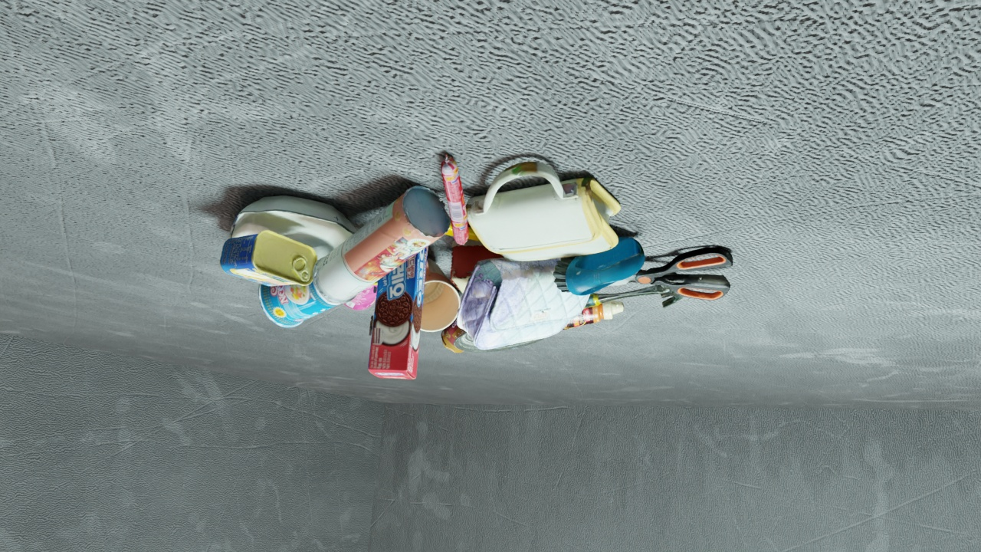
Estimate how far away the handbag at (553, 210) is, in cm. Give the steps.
Endpoints: (466, 215), (620, 205)
Physical size ~ 17.9 cm
Size in pixels = sqrt((620 - 466)**2 + (215 - 205)**2) = 154 px
Focal length ~ 700 px
Distance = focal length * physical size / size in pixels = 700 * 17.9 / 154 = 81.4 cm
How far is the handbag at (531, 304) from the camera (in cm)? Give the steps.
Endpoints: (460, 302), (588, 301)
Physical size ~ 17.8 cm
Size in pixels = sqrt((588 - 460)**2 + (302 - 301)**2) = 128 px
Distance = focal length * physical size / size in pixels = 700 * 17.8 / 128 = 97.3 cm
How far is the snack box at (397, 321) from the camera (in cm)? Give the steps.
Endpoints: (422, 250), (409, 379)
Physical size ~ 17.9 cm
Size in pixels = sqrt((422 - 409)**2 + (379 - 250)**2) = 130 px
Distance = focal length * physical size / size in pixels = 700 * 17.9 / 130 = 96.4 cm
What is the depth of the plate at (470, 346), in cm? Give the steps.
Endpoints: (458, 337), (532, 343)
Physical size ~ 12.8 cm
Size in pixels = sqrt((532 - 458)**2 + (343 - 337)**2) = 74 px
Distance = focal length * physical size / size in pixels = 700 * 12.8 / 74 = 121.1 cm
